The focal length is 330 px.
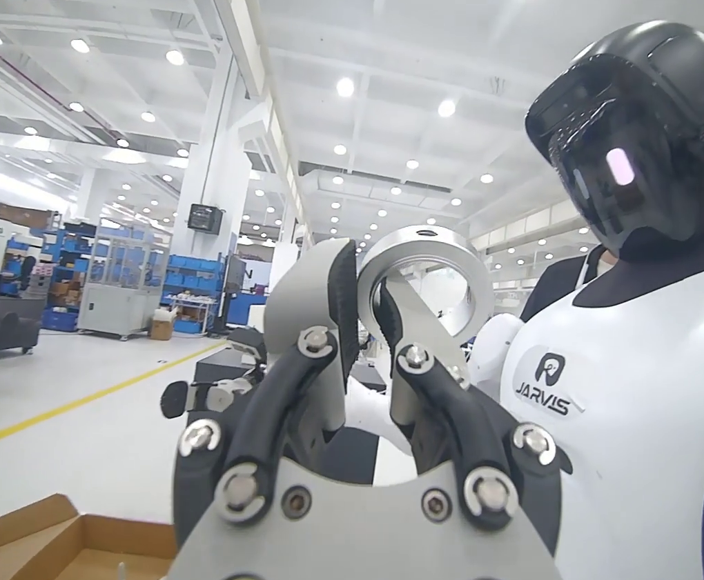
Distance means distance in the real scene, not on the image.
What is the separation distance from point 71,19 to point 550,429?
853.7 centimetres

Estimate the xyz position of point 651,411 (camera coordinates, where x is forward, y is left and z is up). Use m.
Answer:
(0.222, -0.217, -0.089)

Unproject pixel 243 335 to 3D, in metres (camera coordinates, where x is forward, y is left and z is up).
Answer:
(0.560, 0.180, -0.076)

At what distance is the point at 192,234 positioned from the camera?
6.838 metres

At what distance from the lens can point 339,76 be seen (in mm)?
6167

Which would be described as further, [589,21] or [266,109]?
[266,109]

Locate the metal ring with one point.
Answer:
[426, 281]

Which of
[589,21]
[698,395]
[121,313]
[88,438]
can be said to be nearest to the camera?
[698,395]

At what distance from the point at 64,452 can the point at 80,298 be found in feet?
15.586

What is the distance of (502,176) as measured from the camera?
8.218 meters

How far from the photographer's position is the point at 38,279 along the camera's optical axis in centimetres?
505.6

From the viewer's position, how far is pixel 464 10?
4543 mm

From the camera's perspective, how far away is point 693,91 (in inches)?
9.59

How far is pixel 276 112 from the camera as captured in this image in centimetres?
743.5

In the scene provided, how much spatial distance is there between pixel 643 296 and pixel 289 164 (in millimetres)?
9326

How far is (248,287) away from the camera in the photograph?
9038 mm

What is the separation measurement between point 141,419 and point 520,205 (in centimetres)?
949.9

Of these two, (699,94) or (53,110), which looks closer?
(699,94)
